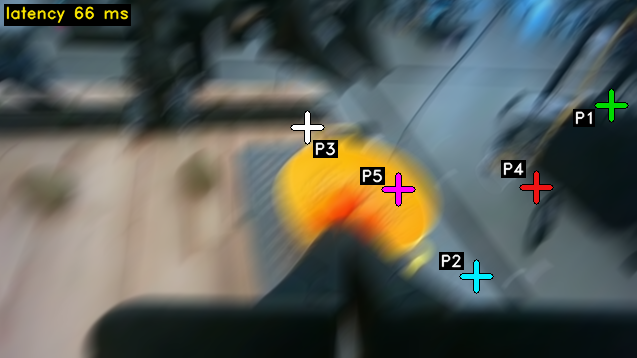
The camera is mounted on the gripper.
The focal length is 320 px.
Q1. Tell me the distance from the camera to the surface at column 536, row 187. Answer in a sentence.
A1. The depth of the surface at column 536, row 187 is 2.19 meters.

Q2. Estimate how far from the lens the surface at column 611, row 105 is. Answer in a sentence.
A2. The surface at column 611, row 105 has a depth from the camera of 1.92 meters.

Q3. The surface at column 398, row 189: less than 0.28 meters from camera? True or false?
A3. false

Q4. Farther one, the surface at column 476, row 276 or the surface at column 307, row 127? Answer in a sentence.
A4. Of the surface at column 476, row 276 and the surface at column 307, row 127, the one farther from the camera is the surface at column 307, row 127.

